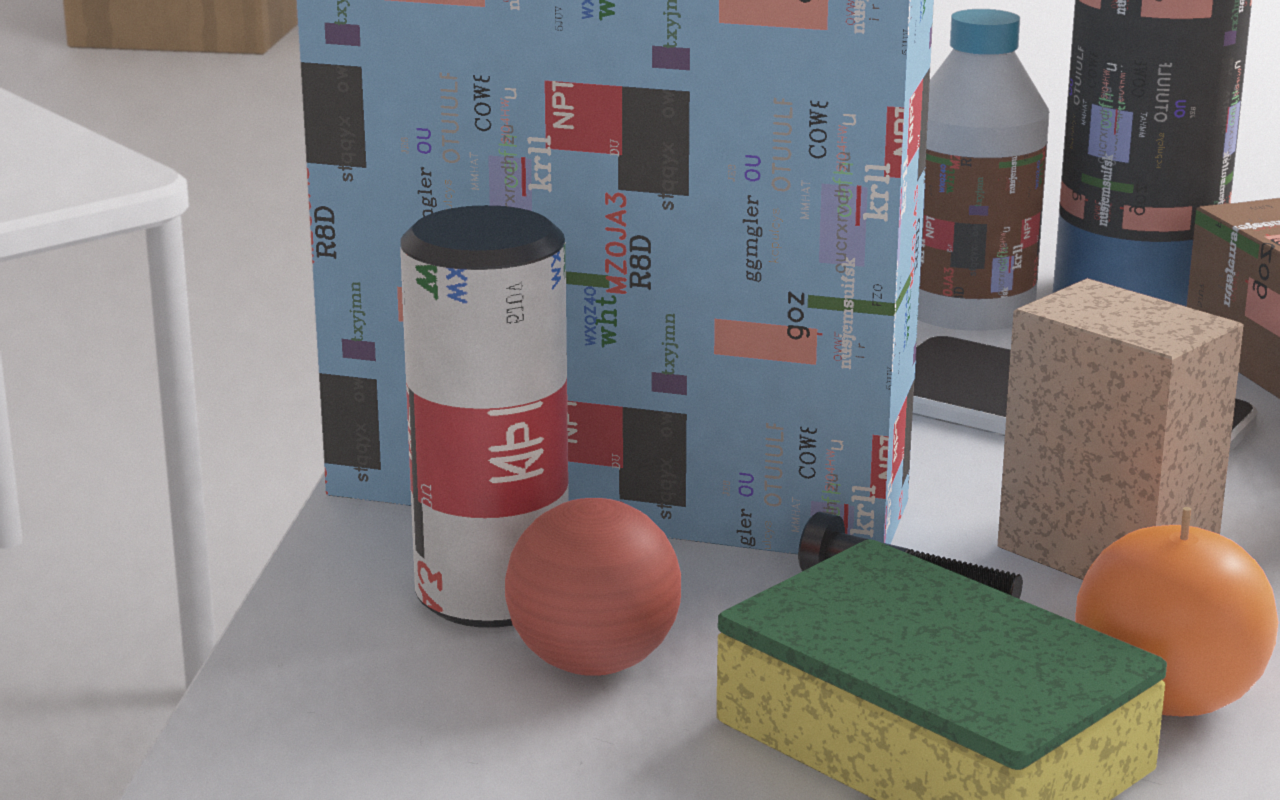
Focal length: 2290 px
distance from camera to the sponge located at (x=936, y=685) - 26 inches
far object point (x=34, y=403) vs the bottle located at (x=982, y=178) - point (x=34, y=403)
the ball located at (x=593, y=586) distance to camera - 28 inches
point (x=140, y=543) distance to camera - 88 inches
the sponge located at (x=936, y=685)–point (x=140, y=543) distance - 66 inches
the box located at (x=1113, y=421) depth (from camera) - 30 inches
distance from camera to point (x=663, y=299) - 31 inches
